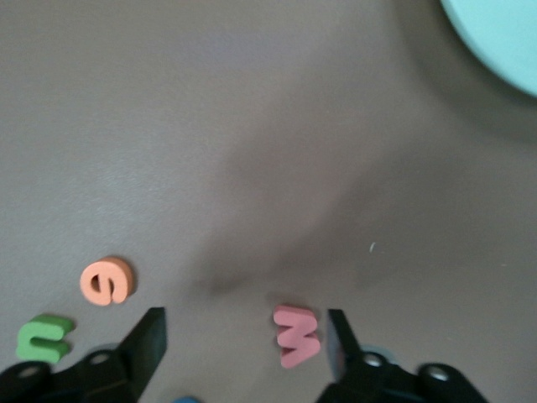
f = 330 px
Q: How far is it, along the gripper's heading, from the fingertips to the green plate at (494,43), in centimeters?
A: 1.8 cm
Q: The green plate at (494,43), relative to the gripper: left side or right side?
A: Right
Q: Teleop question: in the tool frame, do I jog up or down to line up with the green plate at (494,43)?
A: Up
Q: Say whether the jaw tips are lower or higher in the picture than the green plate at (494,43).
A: Lower
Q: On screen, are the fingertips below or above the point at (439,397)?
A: Above
